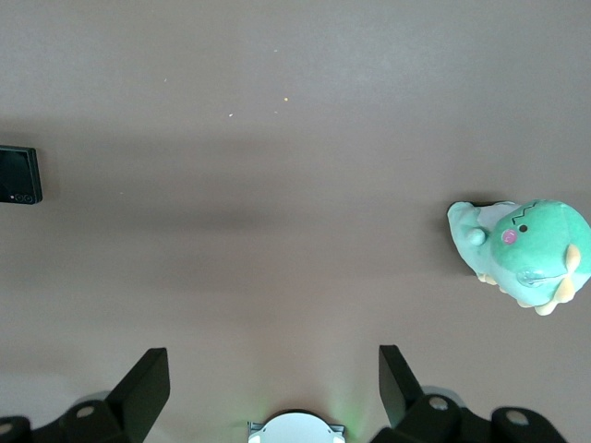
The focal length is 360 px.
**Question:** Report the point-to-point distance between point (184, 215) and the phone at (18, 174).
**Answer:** 9.5 inches

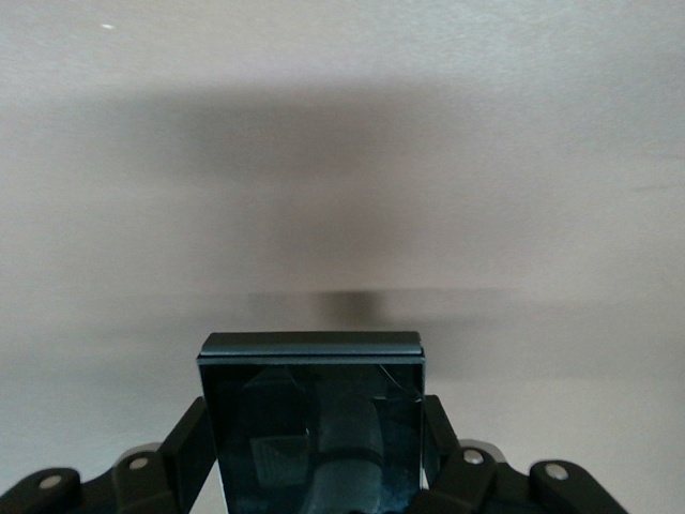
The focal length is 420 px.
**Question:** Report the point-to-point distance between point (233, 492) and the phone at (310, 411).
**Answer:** 1.8 inches

